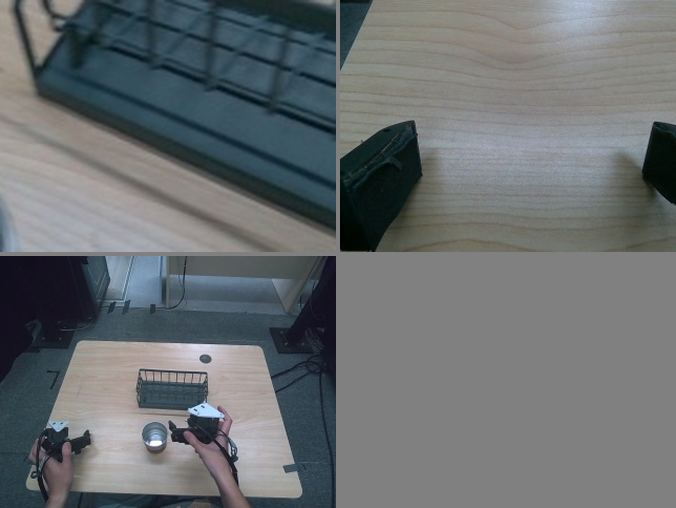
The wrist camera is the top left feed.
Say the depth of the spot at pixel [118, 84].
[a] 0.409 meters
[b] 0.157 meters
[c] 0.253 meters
[c]
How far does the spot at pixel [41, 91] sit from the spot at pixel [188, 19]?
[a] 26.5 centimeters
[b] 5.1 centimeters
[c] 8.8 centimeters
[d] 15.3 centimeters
[c]
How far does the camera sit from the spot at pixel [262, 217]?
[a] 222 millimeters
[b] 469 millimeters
[a]
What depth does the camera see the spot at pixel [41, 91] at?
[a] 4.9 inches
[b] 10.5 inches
[b]
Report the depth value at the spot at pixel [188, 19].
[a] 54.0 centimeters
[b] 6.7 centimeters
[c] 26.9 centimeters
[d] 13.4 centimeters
[c]
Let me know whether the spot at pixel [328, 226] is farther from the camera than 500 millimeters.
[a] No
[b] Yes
[a]
